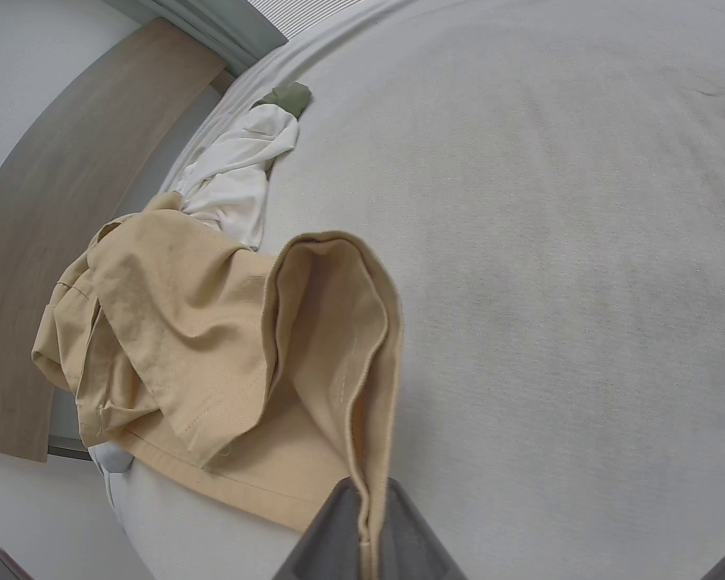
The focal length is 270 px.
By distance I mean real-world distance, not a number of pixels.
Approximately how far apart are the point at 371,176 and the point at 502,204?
9.3 centimetres

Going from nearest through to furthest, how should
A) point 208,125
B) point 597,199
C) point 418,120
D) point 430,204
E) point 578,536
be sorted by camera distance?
point 578,536 → point 597,199 → point 430,204 → point 418,120 → point 208,125

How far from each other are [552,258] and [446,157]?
91 mm

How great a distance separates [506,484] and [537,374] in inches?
1.68

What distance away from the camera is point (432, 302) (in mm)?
124

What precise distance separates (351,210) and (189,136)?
1061mm

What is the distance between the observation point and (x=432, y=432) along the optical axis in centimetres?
9.8

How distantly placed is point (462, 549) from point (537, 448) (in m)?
0.048

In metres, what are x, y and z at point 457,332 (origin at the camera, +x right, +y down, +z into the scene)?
(0.041, 0.017, 0.112)

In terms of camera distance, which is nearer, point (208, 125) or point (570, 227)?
point (570, 227)

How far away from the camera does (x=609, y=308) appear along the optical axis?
0.082 metres

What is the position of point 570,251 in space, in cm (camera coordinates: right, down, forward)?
(8.8, -1.9, 9.9)

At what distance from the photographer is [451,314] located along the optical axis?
4.59 inches

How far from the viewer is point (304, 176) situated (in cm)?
23.4

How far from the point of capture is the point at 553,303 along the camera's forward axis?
0.095 metres

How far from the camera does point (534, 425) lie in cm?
8.0

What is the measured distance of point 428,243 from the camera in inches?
5.45

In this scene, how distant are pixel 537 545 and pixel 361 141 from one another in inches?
10.48

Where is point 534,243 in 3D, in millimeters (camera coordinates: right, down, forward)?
(76, -23, 110)

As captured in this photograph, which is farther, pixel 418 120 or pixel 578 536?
pixel 418 120

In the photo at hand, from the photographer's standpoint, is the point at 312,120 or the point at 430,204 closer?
the point at 430,204

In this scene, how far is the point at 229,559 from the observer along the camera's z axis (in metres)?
0.113

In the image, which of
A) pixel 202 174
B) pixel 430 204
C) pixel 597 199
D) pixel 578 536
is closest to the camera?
pixel 578 536
